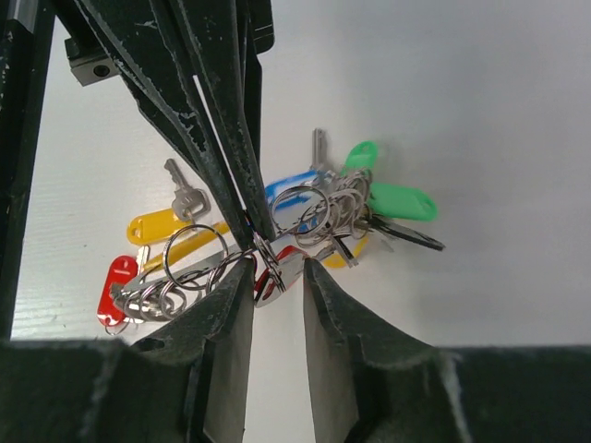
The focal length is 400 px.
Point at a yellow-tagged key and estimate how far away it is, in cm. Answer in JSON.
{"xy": [153, 226], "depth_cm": 27.8}
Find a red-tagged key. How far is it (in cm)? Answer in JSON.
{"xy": [123, 269], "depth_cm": 27.5}
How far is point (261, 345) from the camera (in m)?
0.248
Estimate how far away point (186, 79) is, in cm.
11.0
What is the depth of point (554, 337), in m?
0.219
